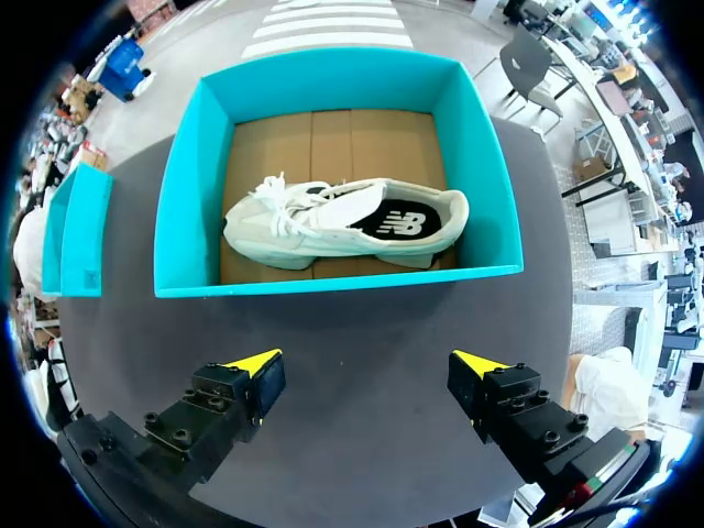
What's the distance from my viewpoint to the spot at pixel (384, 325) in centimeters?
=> 31.7 cm
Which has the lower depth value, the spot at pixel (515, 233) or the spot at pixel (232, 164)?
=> the spot at pixel (515, 233)
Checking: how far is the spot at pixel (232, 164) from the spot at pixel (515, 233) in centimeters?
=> 40.4 cm
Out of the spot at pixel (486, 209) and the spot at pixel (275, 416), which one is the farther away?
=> the spot at pixel (275, 416)
